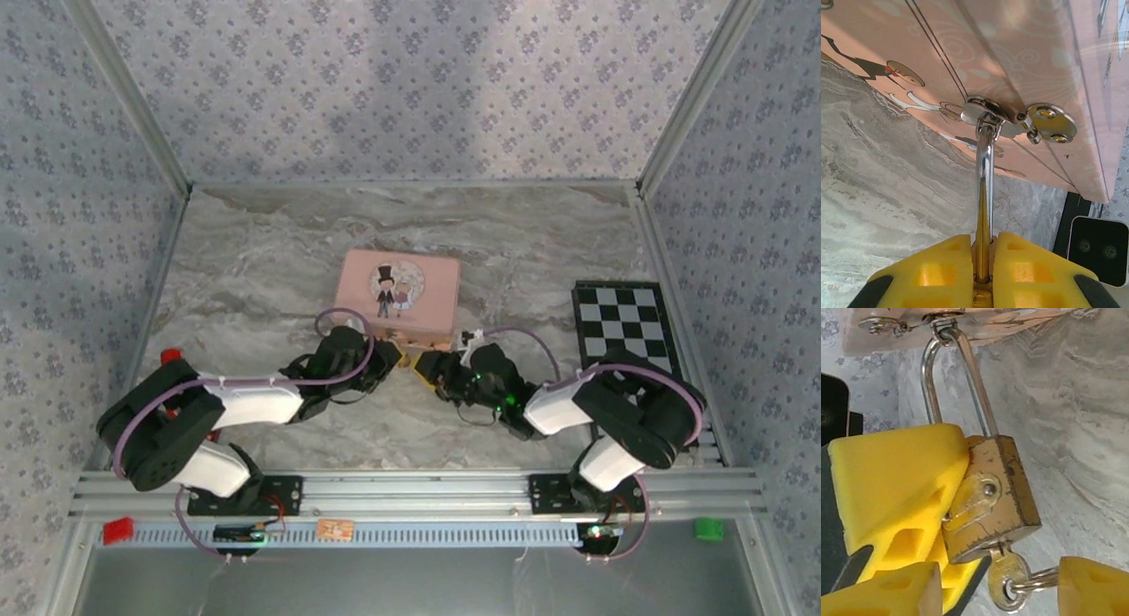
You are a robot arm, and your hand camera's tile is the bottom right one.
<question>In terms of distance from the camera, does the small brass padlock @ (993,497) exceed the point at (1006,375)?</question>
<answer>no</answer>
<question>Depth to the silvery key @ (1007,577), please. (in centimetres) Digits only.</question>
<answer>10.6</answer>
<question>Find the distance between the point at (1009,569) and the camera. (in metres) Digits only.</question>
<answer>0.106</answer>
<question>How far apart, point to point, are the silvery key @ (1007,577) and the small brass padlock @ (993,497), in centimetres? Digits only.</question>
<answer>2.0</answer>
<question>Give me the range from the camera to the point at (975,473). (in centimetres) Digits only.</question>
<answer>11.1</answer>
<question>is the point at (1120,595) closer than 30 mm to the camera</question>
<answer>no</answer>
